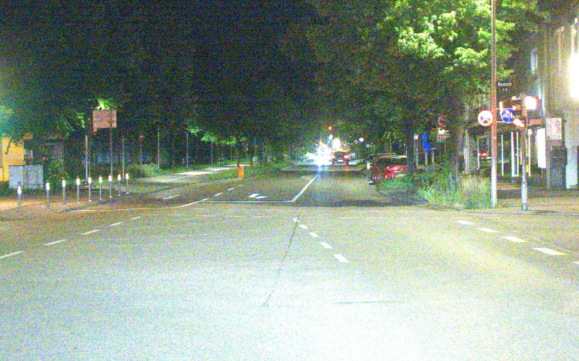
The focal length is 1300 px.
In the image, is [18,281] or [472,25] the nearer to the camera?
[18,281]

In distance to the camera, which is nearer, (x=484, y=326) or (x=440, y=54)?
(x=484, y=326)

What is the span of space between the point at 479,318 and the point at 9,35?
51.2m

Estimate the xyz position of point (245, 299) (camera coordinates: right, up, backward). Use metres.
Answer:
(-0.45, -1.23, -13.54)

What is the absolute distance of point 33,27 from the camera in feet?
191

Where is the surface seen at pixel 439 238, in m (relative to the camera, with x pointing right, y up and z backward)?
(2.81, -1.08, -24.37)

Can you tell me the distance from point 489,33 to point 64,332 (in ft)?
96.6

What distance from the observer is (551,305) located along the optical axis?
13.2m

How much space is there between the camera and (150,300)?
1342cm

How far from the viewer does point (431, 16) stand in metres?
38.2

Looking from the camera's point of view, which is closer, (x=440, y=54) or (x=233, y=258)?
(x=233, y=258)

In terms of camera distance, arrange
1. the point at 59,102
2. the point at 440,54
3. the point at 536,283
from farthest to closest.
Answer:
the point at 59,102 → the point at 440,54 → the point at 536,283

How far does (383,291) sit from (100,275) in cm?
369

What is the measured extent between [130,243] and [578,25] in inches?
1169

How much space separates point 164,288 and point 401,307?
299 cm

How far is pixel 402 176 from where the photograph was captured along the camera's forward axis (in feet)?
203

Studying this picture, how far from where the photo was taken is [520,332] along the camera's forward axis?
11254 mm

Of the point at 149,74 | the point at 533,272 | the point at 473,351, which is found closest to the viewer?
the point at 473,351

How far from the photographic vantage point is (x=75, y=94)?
57690 millimetres

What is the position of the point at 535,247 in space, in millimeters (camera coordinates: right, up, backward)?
(4117, -1116, -21816)

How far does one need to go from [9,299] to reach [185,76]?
5739 cm

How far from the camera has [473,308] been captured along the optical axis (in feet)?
42.7

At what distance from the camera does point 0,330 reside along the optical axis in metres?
11.1
